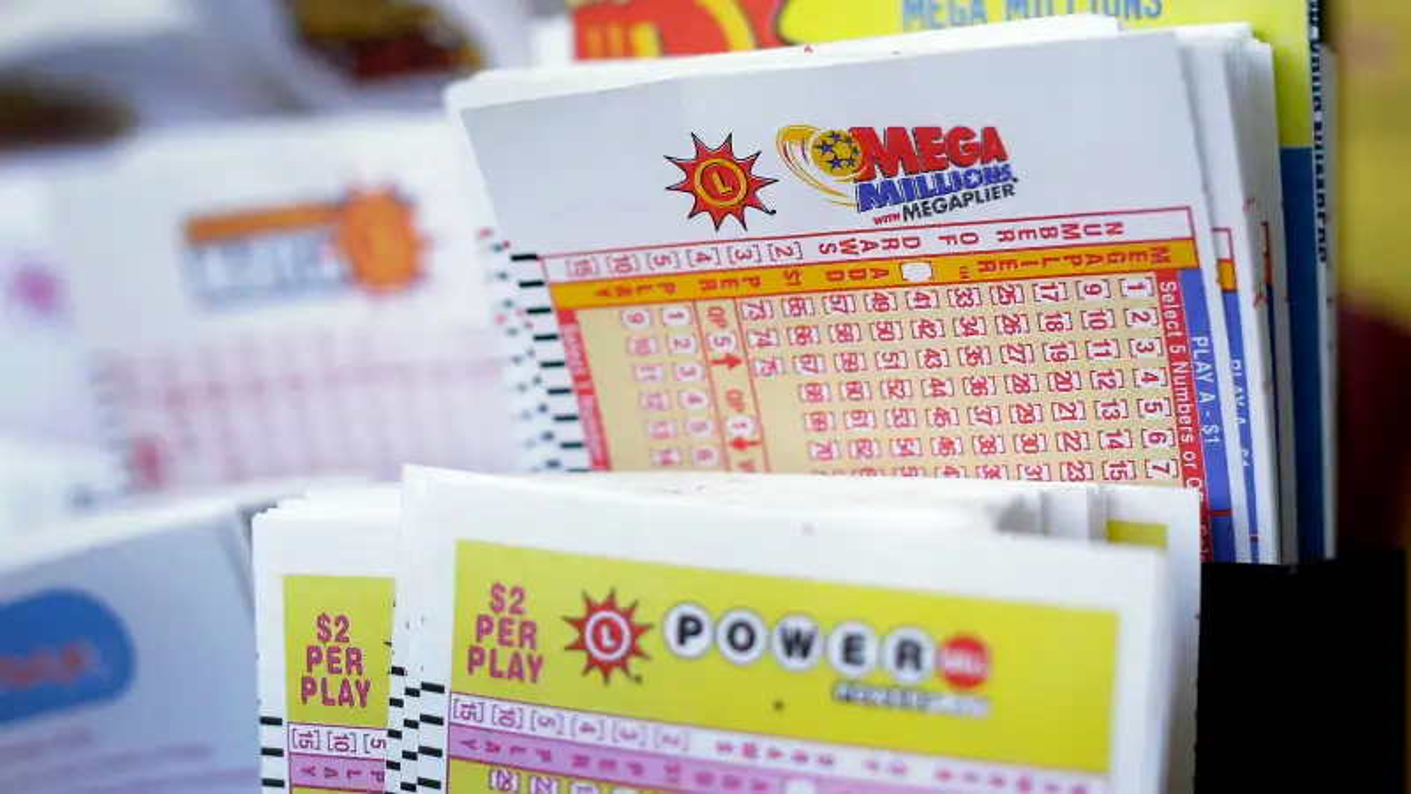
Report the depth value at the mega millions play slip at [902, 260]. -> 25.2 cm
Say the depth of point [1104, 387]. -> 25.2 cm
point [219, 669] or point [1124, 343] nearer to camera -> Point [1124, 343]
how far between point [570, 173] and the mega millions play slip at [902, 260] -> 4.1 cm
